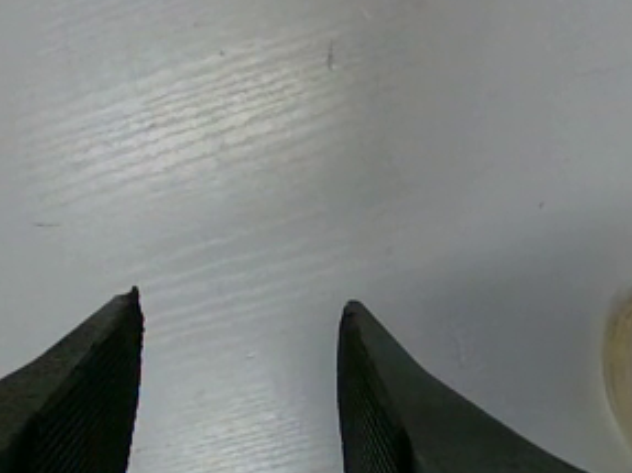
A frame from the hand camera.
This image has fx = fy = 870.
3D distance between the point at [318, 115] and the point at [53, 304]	11.6 cm
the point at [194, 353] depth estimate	30.4 cm
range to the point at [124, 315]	13.5 cm
